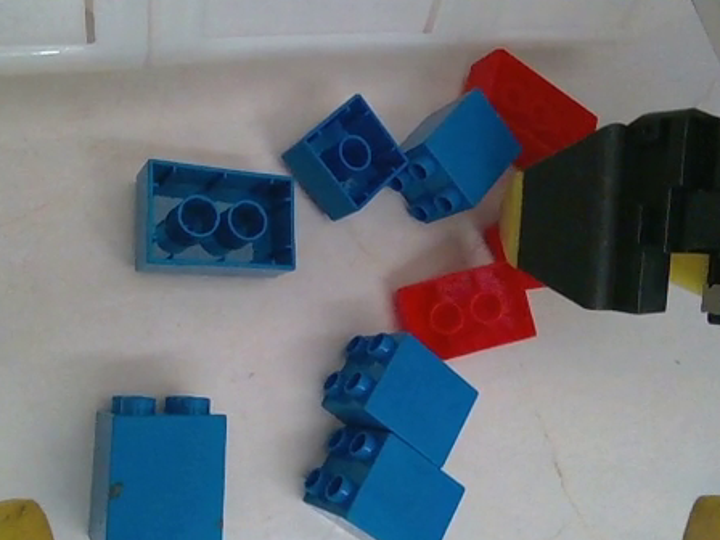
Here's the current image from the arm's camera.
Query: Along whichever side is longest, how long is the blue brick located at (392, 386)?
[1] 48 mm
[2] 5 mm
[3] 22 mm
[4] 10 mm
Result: 1
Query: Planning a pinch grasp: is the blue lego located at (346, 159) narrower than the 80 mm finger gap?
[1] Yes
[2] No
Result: 1
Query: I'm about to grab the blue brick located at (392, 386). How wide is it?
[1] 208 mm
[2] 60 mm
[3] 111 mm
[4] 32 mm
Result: 4
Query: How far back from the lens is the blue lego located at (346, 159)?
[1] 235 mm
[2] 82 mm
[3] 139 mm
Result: 1
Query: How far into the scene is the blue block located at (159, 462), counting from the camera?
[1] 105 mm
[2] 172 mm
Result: 2
